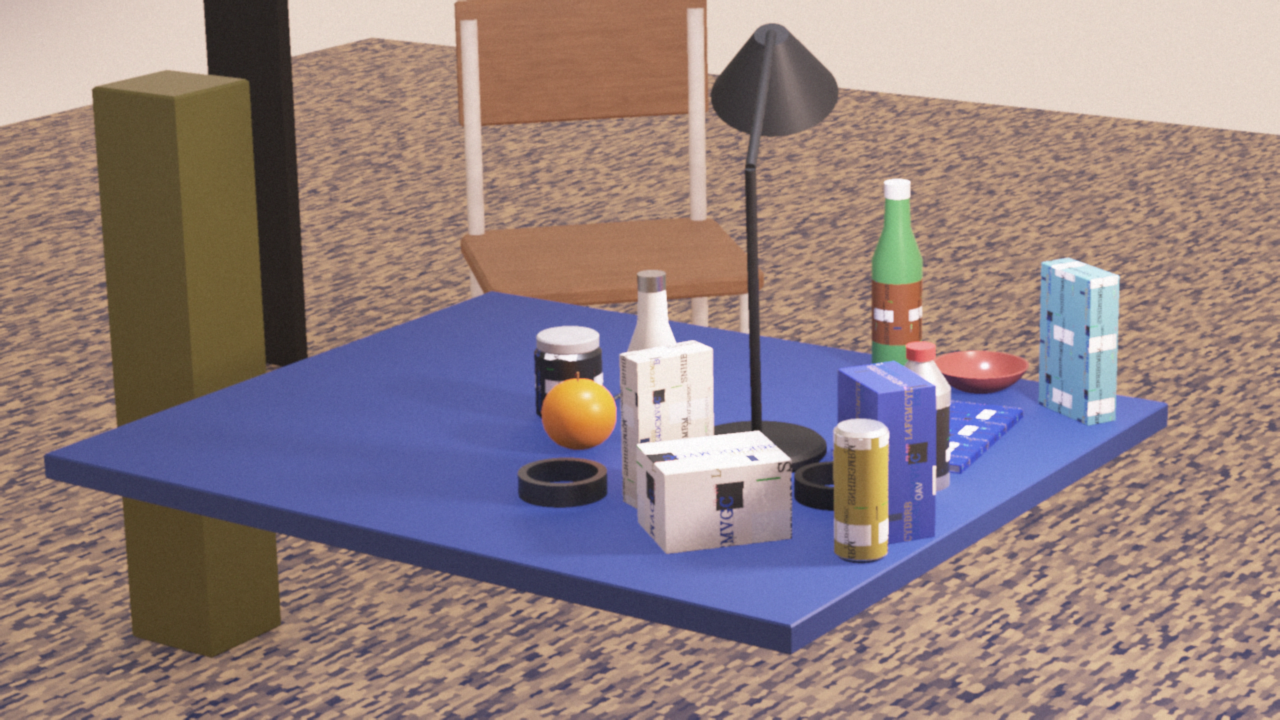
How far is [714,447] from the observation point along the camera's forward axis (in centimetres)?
290.6

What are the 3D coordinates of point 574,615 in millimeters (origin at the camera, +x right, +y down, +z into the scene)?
(-100, 390, 4391)

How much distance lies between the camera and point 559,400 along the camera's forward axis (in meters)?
3.146

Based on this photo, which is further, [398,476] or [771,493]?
[398,476]

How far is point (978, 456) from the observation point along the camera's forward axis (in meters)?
3.122

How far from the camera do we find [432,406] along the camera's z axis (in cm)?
334.6

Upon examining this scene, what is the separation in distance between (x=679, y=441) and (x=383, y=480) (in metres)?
0.359

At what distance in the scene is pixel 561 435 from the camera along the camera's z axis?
3149 mm

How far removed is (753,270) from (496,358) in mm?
581

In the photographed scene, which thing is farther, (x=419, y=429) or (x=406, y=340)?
(x=406, y=340)

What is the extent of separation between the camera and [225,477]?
3112 millimetres

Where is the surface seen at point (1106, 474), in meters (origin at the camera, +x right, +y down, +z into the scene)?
(0.807, 0.198, 4.980)

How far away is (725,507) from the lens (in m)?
2.858

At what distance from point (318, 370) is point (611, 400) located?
0.491m

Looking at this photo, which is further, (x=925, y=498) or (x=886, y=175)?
(x=886, y=175)

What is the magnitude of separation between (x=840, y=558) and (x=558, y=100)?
2085 mm

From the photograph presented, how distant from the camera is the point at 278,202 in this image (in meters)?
5.615

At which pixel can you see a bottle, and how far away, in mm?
(896, 281), 3385 mm
